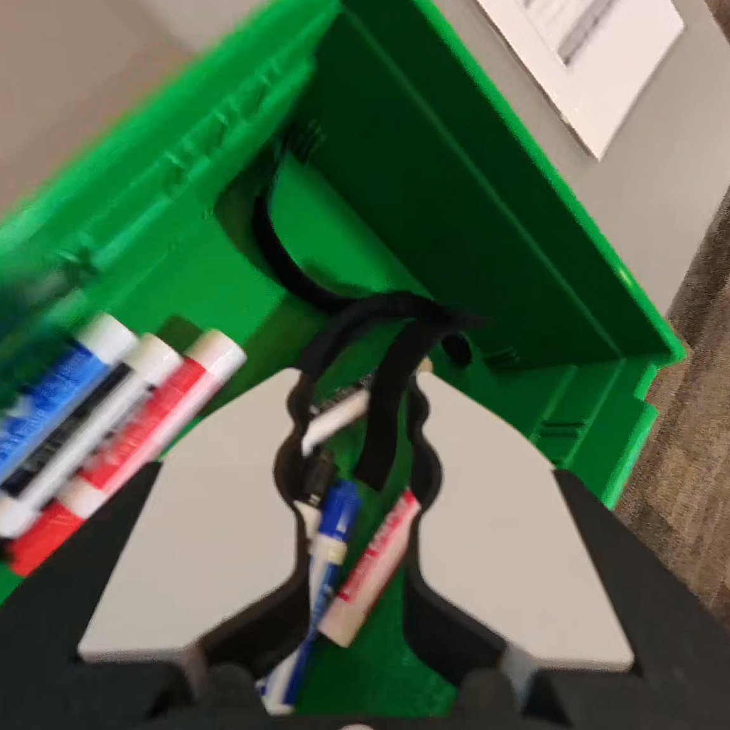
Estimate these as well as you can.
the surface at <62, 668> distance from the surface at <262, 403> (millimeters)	63
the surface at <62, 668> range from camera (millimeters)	58
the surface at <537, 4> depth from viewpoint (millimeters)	371
